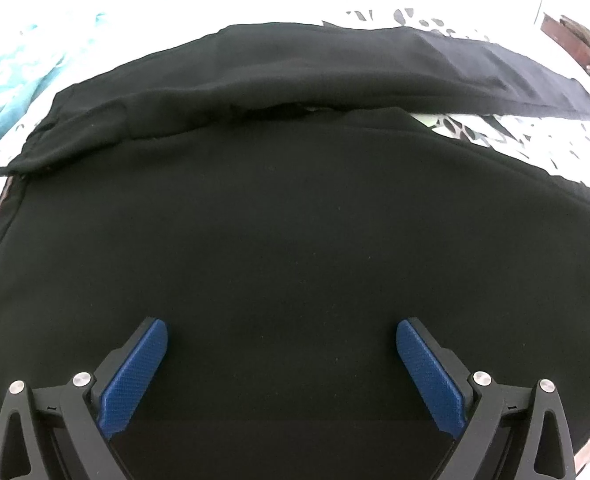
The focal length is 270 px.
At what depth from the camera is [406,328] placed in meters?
0.095

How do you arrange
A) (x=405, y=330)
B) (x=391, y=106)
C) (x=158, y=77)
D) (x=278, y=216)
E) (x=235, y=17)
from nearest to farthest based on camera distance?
(x=405, y=330) → (x=278, y=216) → (x=391, y=106) → (x=158, y=77) → (x=235, y=17)

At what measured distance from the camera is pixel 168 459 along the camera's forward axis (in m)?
0.076

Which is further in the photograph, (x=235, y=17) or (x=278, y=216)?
(x=235, y=17)

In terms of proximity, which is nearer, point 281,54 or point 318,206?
point 318,206

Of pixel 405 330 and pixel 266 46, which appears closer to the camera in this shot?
pixel 405 330

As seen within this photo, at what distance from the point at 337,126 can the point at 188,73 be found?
177 millimetres

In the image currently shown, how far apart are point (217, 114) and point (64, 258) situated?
4.86 inches

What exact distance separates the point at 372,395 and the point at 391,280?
48 mm

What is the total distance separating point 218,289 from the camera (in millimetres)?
105

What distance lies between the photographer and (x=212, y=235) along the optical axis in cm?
11.2

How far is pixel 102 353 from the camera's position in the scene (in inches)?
3.73

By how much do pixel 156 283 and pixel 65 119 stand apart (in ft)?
0.684

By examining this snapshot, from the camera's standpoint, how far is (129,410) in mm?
61

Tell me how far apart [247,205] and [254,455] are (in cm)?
10.8

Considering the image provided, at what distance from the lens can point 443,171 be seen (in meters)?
0.130

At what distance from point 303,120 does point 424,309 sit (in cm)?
11.8

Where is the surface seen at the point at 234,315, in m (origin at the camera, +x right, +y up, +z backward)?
(-0.024, -0.030, -0.104)

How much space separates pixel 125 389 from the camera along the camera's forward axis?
0.206 feet

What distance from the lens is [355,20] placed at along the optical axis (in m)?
0.275

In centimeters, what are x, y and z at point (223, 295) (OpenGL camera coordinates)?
(-2.8, -2.2, -10.5)

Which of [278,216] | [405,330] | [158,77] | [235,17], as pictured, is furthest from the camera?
[235,17]

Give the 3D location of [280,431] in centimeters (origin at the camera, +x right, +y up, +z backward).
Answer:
(-0.5, -7.3, -8.6)
